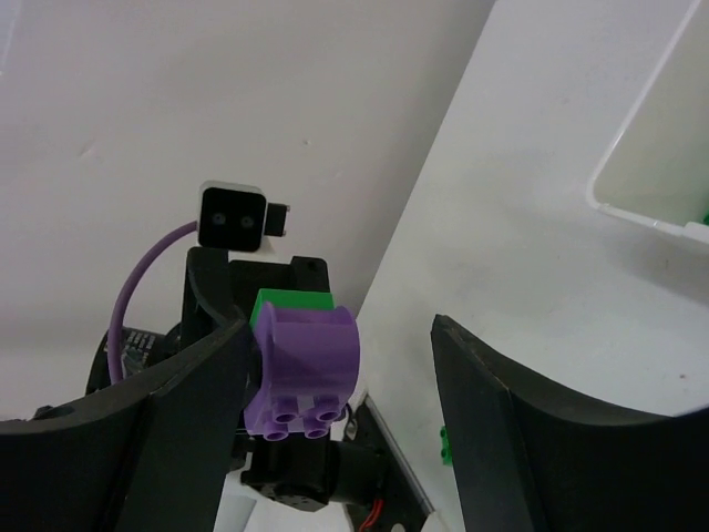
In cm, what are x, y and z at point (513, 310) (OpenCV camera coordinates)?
(14.0, 3.7, 39.1)

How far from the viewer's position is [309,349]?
15.3 centimetres

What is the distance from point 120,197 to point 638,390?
64.2 cm

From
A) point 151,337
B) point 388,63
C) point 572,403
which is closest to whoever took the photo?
point 572,403

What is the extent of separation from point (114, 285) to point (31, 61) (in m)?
0.31

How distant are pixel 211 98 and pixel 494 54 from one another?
389 mm

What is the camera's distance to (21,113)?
1.805 feet

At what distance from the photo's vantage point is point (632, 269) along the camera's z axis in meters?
0.30

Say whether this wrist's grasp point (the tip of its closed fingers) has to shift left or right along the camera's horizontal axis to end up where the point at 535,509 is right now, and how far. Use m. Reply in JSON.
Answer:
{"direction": "right", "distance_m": 0.033}

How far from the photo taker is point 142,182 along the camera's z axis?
619 millimetres

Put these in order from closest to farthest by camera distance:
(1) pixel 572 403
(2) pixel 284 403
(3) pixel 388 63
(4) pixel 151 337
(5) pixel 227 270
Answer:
1. (1) pixel 572 403
2. (2) pixel 284 403
3. (5) pixel 227 270
4. (4) pixel 151 337
5. (3) pixel 388 63

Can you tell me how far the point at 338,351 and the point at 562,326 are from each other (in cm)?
24.7

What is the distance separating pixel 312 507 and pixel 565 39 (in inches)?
21.37

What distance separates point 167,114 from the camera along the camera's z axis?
1.979ft

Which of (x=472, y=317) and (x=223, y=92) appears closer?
(x=472, y=317)

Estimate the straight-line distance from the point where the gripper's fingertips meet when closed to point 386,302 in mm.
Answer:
479

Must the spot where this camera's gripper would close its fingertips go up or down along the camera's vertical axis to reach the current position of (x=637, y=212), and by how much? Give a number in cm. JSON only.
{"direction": "up", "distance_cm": 5.1}

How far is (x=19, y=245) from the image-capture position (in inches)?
23.39

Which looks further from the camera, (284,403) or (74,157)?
(74,157)

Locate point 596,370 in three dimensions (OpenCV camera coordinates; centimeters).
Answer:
(16.7, 7.1, 30.1)

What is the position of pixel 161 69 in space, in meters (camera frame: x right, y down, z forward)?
(-0.263, -0.269, 0.584)

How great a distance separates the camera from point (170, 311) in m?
0.68

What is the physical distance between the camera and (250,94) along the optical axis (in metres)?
0.63

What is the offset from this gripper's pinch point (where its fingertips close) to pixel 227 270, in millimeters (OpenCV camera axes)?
(-67, -18, 97)

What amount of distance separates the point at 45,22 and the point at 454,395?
67.1 cm

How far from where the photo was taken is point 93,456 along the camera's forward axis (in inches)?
2.39
